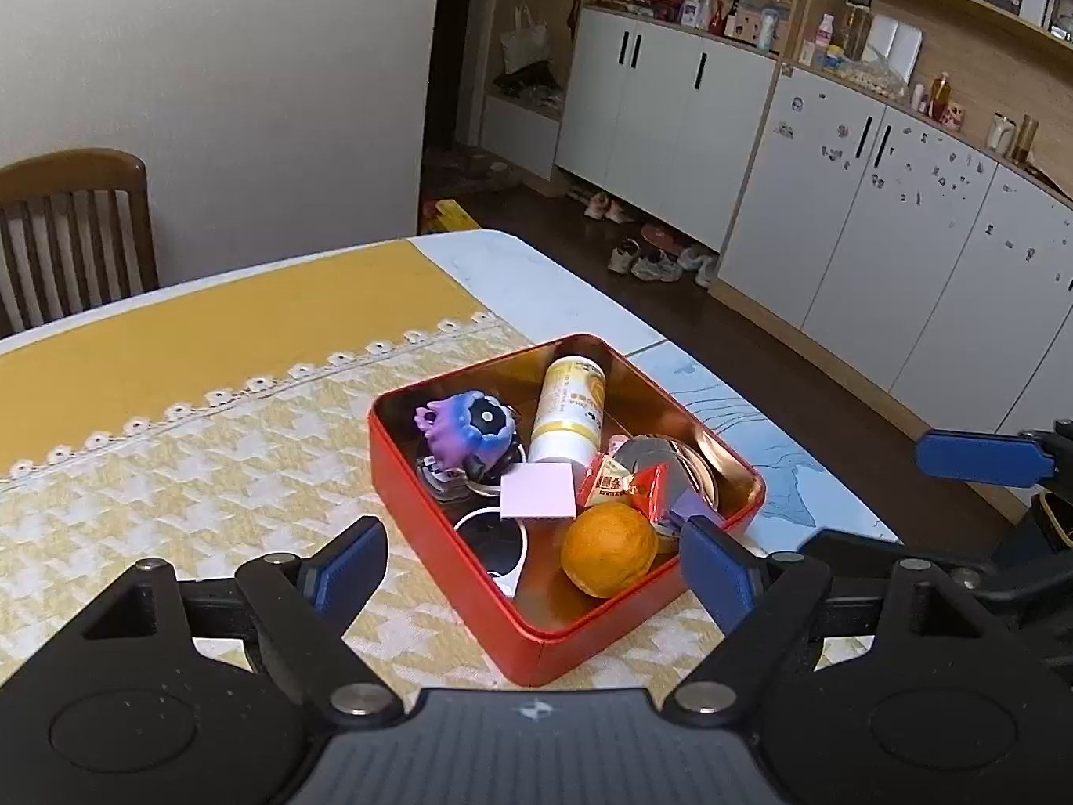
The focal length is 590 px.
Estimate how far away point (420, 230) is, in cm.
181.0
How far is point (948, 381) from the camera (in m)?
1.54
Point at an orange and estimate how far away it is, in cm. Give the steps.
Location: (612, 540)
Edges: (568, 577), (646, 519)
Size in the image = √((646 − 568)² + (577 − 519)²) = 97 px
Actual size ≈ 5.1 cm
Distance = focal length × actual size ÷ size in the image = 590 × 5.1 ÷ 97 = 31.0 cm
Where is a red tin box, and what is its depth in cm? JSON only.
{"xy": [511, 632], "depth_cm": 24.8}
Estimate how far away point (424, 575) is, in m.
0.32
